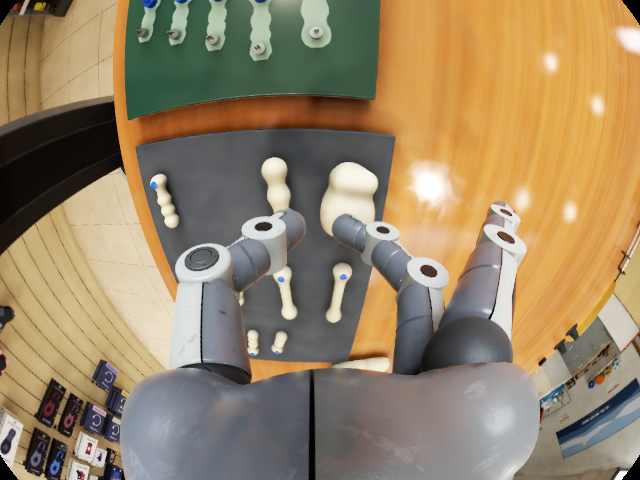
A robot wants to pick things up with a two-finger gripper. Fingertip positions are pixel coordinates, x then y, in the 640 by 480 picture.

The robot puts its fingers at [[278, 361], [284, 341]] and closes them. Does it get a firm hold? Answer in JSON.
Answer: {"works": false, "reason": "finger_hits_object"}

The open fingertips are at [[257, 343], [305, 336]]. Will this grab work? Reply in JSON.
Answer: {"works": false, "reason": "blocked"}

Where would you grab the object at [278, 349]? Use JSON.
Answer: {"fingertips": [[269, 337], [289, 342]]}

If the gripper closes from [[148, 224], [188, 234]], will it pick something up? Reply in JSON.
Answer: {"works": false, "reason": "misses"}

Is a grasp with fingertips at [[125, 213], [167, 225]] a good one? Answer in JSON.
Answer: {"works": false, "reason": "misses"}

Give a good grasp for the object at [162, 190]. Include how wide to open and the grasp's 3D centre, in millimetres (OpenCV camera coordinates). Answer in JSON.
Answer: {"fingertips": [[147, 191], [191, 207]], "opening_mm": 60, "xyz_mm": [-165, -44, 213]}

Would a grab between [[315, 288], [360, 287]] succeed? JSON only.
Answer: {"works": true}

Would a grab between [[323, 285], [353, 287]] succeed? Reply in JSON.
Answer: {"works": true}

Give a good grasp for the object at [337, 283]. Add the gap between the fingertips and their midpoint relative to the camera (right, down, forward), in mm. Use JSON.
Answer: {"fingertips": [[324, 290], [350, 291]], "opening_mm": 34, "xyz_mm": [22, 64, 288]}

